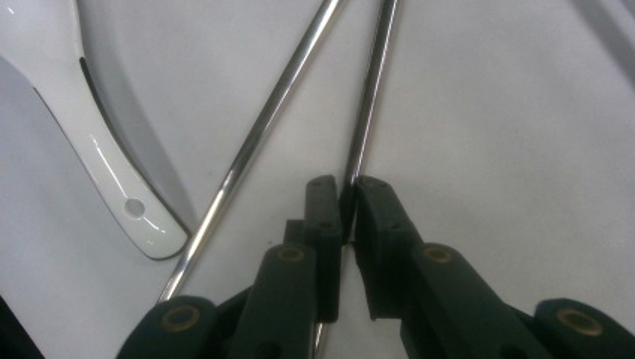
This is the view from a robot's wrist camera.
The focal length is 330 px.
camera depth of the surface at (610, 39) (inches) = 4.2
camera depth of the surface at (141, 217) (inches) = 4.2
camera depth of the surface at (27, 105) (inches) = 4.6
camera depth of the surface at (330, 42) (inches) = 4.4
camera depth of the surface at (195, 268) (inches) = 4.5
